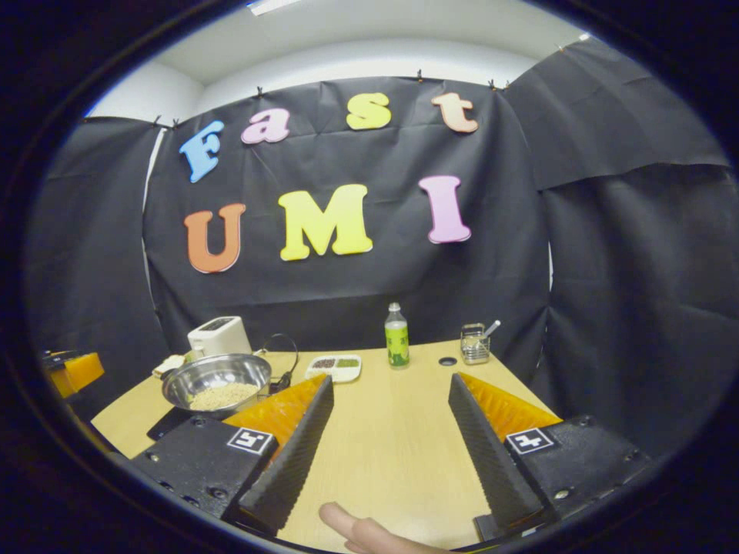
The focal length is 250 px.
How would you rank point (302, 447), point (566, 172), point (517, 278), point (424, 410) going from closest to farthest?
point (302, 447) → point (424, 410) → point (566, 172) → point (517, 278)

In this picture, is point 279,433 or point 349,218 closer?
point 279,433

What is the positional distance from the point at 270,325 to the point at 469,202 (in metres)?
0.968

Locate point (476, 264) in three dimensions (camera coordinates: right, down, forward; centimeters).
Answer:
(40.9, -5.8, 88.9)

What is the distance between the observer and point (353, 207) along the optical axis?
910 mm

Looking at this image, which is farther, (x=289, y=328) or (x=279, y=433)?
(x=289, y=328)

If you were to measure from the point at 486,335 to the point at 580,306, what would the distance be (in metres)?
0.448

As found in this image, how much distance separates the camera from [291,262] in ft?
3.030

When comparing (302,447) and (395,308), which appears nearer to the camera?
(302,447)

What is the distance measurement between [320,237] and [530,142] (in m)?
1.022

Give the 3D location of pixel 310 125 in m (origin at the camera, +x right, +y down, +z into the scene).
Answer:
(-0.281, -0.776, 0.896)

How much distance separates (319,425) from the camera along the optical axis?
0.339 ft

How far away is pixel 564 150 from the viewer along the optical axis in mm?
576

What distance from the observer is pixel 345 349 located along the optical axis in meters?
0.945

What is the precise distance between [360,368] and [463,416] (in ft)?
2.002

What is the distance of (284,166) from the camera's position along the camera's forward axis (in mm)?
902

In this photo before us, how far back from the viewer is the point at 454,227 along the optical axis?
0.874 meters

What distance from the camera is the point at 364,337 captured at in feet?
3.084

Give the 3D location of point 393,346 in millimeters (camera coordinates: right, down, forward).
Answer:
(64, 214, 643)

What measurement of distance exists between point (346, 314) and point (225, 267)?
550 mm

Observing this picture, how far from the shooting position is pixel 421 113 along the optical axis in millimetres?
856

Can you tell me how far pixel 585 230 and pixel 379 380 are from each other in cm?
86.2

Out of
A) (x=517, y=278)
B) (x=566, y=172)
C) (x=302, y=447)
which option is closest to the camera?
(x=302, y=447)
